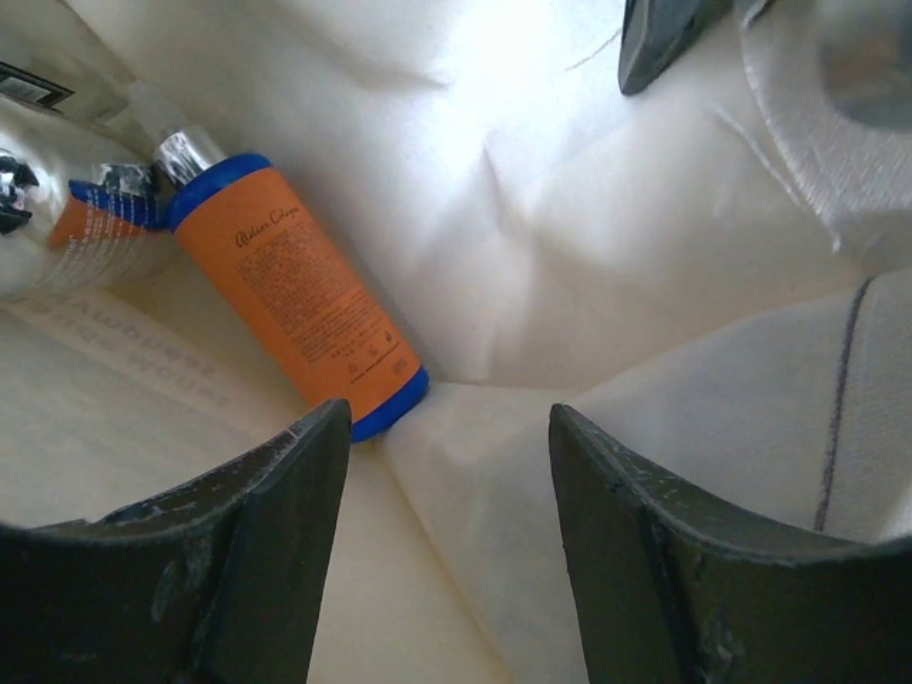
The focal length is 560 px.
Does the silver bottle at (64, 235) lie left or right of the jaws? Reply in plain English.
Relative to the gripper, the silver bottle at (64, 235) is on the left.
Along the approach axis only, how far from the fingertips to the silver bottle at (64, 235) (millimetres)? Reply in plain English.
The forward distance from the fingertips along the gripper's pointing direction to the silver bottle at (64, 235) is 75 mm.
